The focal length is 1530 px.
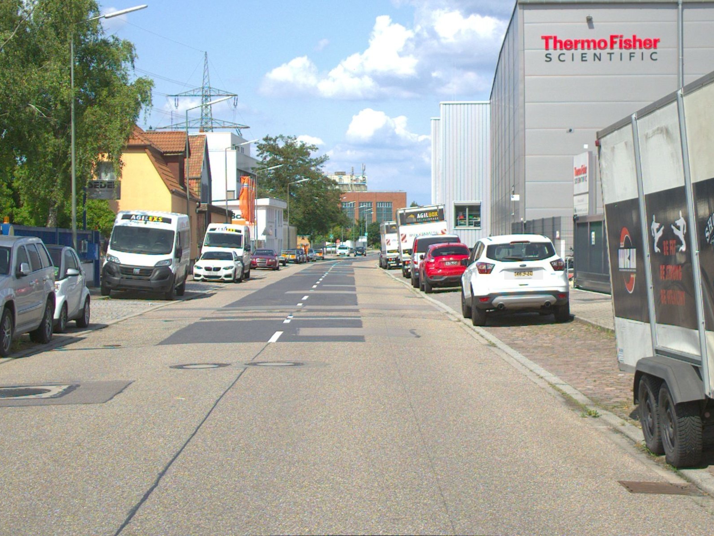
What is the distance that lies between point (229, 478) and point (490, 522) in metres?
2.12

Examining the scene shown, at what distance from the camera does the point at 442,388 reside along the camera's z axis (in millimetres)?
16994

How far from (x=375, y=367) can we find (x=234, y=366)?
5.87ft

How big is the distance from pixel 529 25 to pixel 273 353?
39.5 meters

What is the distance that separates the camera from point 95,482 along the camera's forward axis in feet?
33.5

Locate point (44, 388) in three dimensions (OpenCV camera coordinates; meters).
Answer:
(-3.42, 1.31, 16.77)

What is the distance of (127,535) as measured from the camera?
8273 millimetres

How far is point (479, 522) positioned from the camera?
875 centimetres

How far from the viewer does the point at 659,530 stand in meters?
8.63

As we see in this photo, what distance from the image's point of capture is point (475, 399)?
617 inches

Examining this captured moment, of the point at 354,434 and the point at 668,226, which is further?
the point at 354,434

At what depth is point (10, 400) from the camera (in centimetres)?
1568

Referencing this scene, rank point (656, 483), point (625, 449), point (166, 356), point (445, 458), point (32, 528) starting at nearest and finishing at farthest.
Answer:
1. point (32, 528)
2. point (656, 483)
3. point (445, 458)
4. point (625, 449)
5. point (166, 356)

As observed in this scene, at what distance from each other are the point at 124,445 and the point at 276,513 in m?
3.39

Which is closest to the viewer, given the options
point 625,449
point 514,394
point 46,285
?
point 625,449

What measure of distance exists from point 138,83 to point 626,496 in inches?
1635

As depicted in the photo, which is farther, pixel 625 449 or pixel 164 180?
pixel 164 180

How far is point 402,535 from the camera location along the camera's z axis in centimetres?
835

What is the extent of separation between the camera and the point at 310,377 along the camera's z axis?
17740 mm

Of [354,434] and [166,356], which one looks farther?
[166,356]

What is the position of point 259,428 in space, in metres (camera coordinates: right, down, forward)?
(-0.82, 1.34, 12.87)

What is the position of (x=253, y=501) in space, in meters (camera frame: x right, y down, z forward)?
(-0.63, 1.40, 9.25)

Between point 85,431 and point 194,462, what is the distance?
2.30 m
